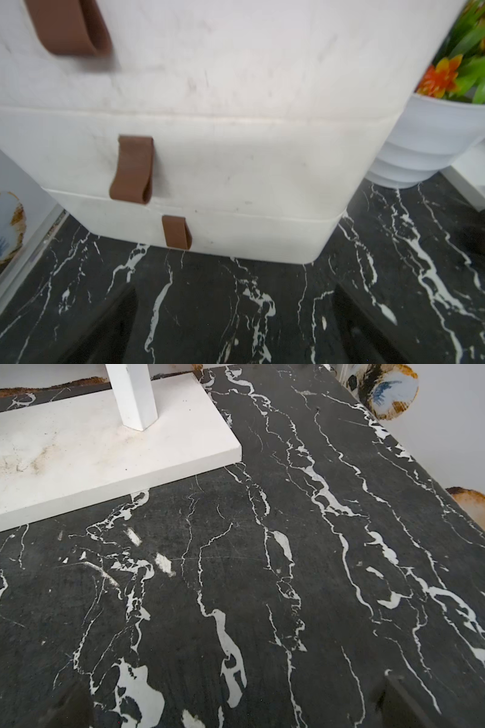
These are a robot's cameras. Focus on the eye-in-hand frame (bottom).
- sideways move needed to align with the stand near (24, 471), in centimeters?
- Left by 18 centimeters.
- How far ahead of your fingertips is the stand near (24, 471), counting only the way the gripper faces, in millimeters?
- 185 millimeters.
